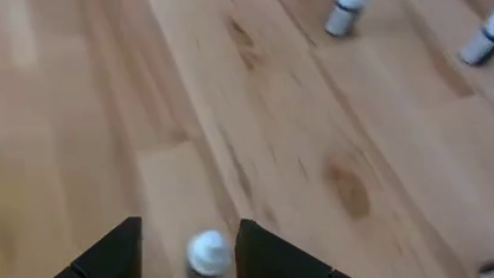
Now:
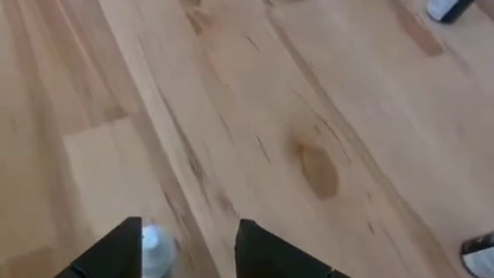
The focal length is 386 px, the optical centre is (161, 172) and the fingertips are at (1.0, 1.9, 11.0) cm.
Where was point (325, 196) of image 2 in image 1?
[358, 216]
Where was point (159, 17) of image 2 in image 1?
[218, 56]
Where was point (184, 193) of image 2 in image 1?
[235, 206]
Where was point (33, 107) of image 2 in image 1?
[111, 129]
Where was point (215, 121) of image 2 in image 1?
[263, 147]
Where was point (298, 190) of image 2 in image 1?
[334, 210]
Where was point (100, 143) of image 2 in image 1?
[166, 162]
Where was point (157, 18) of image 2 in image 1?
[216, 57]
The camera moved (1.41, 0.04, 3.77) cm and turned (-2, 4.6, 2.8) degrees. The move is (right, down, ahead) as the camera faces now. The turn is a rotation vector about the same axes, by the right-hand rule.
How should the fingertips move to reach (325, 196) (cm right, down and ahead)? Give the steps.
Same point in image 1: (358, 216)
Lens distortion: small
With the camera's turn undone = (358, 216) rotated by (2, -4.6, -2.8) degrees = (321, 193)
Shift in x = 321 - 325 = -4 px, too small to triangulate
Depth ≈ 18.6 cm
Right of the camera = (x - centre x) × depth / focal length = (325 - 161) × 18.6 / 386 = 7.9 cm
Down from the camera = (y - centre y) × depth / focal length = (196 - 172) × 18.6 / 386 = 1.2 cm
Offset = (right, down, depth) - fingertips = (7.9, 1.2, 18.6) - (1.0, 1.9, 11.0) = (6.9, -0.7, 7.6) cm
Would closing now pinch that exact spot? no
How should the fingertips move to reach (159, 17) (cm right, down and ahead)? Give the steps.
Same point in image 1: (218, 56)
Lens distortion: small
With the camera's turn undone = (218, 56) rotated by (2, -4.6, -2.8) degrees = (181, 40)
Shift in y = 40 - 17 = 23 px
Pixels from centre = 40 - 172 = -132 px
Depth = (focal length × move down - pixels from centre × move ahead) / shift = (386 × 0.04 - (-132) × 3.77) / 23 = (15.44 - (-497.64)) / 23 = 513.08 / 23 = 22.3 cm
Right of the camera = (x - centre x) × depth / focal length = (159 - 161) × 22.3 / 386 = -0.1 cm
Down from the camera = (y - centre y) × depth / focal length = (17 - 172) × 22.3 / 386 = -9.0 cm
Offset = (right, down, depth) - fingertips = (-0.1, -9.0, 22.3) - (1.0, 1.9, 11.0) = (-1.1, -10.9, 11.3) cm
Would closing now pinch that exact spot? no
